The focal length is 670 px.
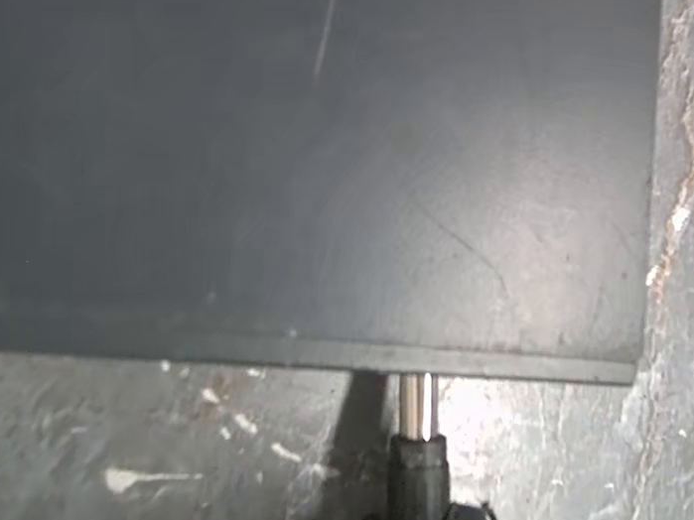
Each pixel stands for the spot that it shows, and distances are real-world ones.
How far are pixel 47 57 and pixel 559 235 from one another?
6.5 centimetres

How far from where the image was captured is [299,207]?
80 mm

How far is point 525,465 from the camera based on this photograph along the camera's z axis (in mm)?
110

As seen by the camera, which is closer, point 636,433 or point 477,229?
point 477,229

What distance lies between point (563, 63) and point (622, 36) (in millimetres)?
12

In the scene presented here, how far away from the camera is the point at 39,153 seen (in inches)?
2.86

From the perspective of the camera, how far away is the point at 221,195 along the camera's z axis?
7.7 centimetres

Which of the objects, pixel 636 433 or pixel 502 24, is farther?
pixel 636 433

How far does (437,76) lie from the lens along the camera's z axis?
0.085 meters

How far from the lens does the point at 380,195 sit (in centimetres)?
8.3

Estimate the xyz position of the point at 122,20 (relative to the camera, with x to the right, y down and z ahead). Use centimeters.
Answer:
(-2.4, -2.5, 7.5)

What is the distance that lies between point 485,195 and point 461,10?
2.4 centimetres

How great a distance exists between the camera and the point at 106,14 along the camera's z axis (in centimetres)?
7.5

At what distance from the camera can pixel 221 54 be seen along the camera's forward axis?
0.256ft

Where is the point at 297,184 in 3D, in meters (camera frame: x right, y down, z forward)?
(-0.005, -0.009, 0.080)

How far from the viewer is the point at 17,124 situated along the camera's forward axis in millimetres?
72

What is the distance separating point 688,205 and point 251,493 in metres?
0.088

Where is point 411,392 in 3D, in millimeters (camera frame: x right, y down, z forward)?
(9, 16, 92)

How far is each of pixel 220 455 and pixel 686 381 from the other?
0.082 m

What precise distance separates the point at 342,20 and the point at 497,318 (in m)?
0.040
